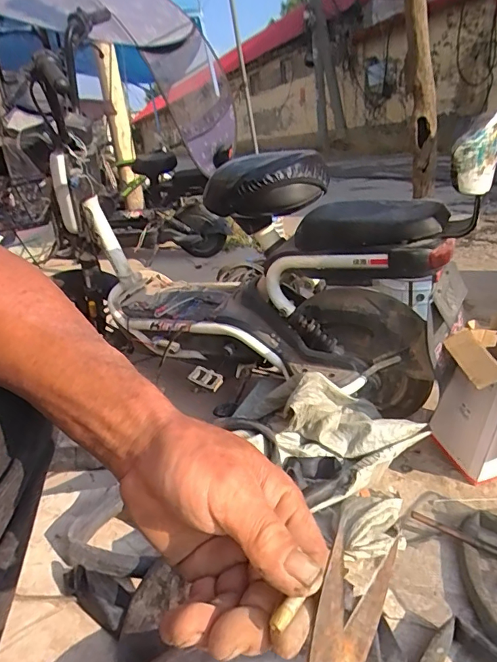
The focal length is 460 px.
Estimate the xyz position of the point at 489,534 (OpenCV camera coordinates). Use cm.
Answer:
(46.3, 39.1, 87.9)

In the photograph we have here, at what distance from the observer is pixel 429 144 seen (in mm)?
1670

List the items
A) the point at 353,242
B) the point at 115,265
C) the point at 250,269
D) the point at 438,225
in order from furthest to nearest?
the point at 250,269 > the point at 115,265 > the point at 353,242 > the point at 438,225

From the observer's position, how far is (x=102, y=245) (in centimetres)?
140.7

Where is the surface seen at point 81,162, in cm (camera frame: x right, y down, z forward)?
(-45.4, -45.8, 124.4)

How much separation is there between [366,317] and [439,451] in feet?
1.197

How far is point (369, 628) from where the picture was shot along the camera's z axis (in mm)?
217

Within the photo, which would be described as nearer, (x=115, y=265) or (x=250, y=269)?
(x=115, y=265)

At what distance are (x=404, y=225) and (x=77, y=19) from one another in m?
1.044

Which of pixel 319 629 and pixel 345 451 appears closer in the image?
pixel 319 629

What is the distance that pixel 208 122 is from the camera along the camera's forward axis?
2.426 meters

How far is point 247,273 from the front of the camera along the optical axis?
1.764 m

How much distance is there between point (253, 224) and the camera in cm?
100.8

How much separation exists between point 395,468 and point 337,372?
27.4cm

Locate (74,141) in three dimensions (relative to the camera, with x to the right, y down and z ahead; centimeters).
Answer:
(-46.1, -50.2, 120.8)

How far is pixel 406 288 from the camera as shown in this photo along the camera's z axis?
1.797 meters

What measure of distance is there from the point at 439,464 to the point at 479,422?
15.3 cm

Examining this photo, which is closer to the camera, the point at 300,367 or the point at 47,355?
the point at 47,355

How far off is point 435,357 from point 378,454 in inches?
9.50

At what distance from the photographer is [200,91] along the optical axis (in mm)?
2412

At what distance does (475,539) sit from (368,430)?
27.0cm

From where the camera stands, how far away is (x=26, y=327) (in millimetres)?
298

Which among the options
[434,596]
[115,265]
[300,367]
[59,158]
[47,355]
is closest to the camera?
[47,355]
